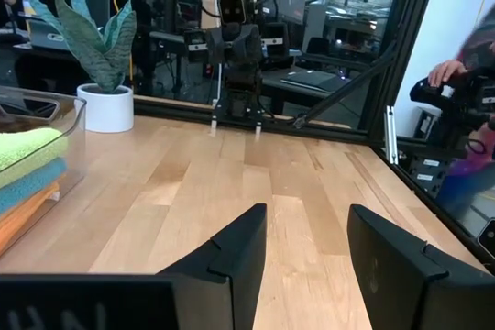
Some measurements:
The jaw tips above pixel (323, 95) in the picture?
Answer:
No.
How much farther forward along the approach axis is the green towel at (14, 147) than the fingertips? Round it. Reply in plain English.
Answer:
The forward distance from the fingertips along the approach axis to the green towel is 0.17m.
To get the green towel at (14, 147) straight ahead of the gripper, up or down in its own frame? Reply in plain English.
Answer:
To aim directly at the green towel at (14, 147), the end effector must shift, in its own frame, down.
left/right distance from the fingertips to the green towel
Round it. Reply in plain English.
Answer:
Centering the tool tip on the green towel calls for a sideways translation of 0.27m left.
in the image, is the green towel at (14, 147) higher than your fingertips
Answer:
Yes.
